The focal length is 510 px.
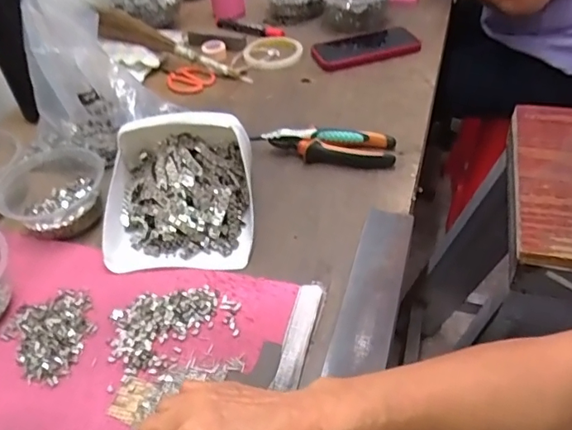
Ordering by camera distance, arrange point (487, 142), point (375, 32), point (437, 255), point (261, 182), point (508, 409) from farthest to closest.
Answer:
point (487, 142)
point (437, 255)
point (375, 32)
point (261, 182)
point (508, 409)

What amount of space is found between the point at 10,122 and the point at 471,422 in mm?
723

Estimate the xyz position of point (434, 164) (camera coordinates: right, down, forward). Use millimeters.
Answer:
(479, -162, 1654)

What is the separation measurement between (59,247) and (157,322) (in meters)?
0.163

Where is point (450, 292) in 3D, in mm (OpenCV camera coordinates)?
(333, 157, 1040)

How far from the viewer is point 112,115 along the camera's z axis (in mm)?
661

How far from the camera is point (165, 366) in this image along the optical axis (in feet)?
1.397

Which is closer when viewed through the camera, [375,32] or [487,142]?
[375,32]

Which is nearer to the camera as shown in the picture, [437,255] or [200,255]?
[200,255]

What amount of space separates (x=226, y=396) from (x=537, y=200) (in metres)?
0.449

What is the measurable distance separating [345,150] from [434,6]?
536 mm

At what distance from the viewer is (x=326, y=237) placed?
53.9 centimetres

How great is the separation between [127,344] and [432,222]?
49.13 inches

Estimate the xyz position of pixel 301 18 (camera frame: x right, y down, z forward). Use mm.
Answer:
(28, -361, 941)

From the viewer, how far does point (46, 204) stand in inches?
23.21

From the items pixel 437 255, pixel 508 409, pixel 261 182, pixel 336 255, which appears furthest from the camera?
pixel 437 255

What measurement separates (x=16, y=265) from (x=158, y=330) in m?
0.177

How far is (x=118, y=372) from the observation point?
42.5 cm

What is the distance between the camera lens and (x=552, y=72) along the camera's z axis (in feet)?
3.540

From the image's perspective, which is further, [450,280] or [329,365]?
[450,280]

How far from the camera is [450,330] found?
1.217 metres

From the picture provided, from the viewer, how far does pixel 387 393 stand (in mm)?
334

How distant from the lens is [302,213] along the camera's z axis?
0.563m
